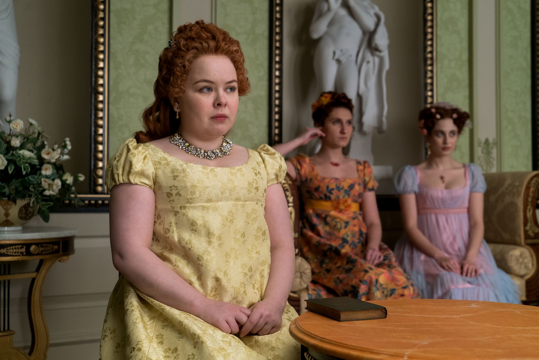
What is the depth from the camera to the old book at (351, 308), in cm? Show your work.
Edges: (310, 311), (382, 306)
Real size parallel to the image plane ≈ 18.2 cm
Apparent size = sqrt((382 - 310)^2 + (311 - 306)^2) = 72 px
Focal length ≈ 520 px
Depth = focal length * real size / apparent size = 520 * 18.2 / 72 = 131.4 cm
